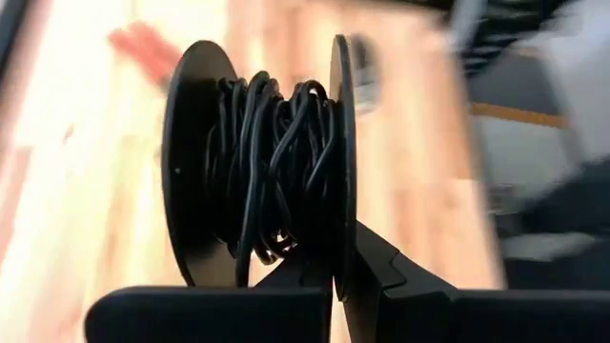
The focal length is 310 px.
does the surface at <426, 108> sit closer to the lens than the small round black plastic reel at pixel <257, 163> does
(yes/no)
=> no
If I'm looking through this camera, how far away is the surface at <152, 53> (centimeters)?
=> about 48.0 cm
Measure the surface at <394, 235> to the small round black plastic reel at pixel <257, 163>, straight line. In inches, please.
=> about 17.2 in
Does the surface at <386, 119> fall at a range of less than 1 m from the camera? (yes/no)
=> yes
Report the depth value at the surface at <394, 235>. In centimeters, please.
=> about 48.4 cm
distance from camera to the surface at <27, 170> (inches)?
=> about 15.2 in
